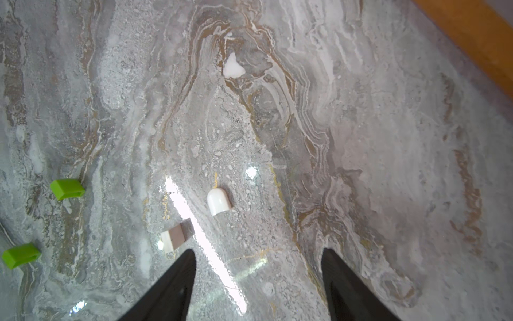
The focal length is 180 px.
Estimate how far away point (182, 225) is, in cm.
16.1
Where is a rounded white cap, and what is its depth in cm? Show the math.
Location: (218, 201)
Edge pixels: (213, 188), (222, 211)
Size in the image = √((222 - 213)² + (211 - 188)²) = 25 px
Actual size ≈ 2.0 cm
Distance from the camera = focal length × actual size / size in the image = 180 × 2.0 / 25 = 14.4 cm
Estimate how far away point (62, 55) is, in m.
0.18
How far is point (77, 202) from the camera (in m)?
0.18
